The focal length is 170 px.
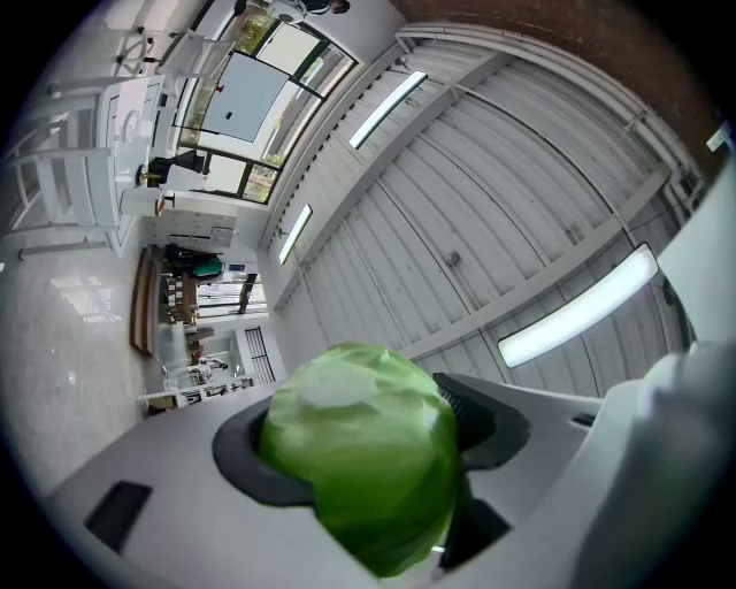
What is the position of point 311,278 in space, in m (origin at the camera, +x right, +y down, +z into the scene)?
(-1.026, -0.273, 2.925)

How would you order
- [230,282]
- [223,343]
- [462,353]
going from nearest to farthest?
[462,353] < [230,282] < [223,343]

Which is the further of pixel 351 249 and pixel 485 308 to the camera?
pixel 351 249

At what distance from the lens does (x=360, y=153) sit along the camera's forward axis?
2058mm

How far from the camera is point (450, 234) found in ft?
4.77

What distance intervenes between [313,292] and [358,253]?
1.20m

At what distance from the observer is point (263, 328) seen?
26.479 feet

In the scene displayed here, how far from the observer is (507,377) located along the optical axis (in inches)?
47.23

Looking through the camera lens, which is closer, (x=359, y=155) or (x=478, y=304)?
(x=478, y=304)

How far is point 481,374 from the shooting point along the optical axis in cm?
135.4

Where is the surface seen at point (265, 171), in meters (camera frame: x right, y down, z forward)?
(-2.232, -2.610, 2.917)

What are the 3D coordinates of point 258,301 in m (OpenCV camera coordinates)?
(-5.065, 0.331, 7.092)

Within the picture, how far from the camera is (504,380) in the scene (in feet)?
3.98

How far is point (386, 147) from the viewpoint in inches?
61.24

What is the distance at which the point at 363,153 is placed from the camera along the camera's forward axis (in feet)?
6.63

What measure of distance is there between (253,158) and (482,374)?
4941 millimetres

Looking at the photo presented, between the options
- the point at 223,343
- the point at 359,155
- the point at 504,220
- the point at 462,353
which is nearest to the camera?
the point at 504,220

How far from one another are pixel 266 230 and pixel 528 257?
195.69 inches

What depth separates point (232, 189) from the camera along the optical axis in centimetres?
283.2

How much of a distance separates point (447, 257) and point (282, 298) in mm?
3275

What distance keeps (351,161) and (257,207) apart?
8.448 ft

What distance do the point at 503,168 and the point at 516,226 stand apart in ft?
1.74

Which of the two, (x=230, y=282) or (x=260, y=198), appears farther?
(x=230, y=282)
